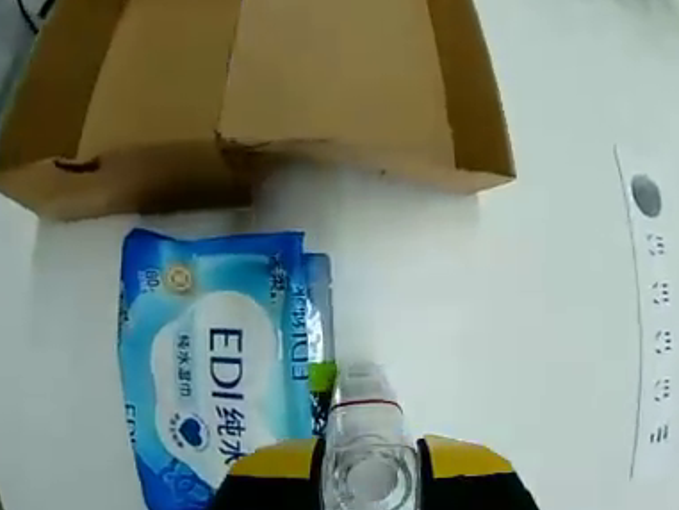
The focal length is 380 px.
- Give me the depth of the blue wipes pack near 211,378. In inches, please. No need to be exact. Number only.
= 7
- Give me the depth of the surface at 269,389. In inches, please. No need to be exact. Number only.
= 7
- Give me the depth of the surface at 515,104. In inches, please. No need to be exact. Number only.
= 10
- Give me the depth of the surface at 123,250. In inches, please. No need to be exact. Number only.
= 7
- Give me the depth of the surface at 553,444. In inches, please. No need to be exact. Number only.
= 8
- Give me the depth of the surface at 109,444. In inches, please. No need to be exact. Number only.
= 8
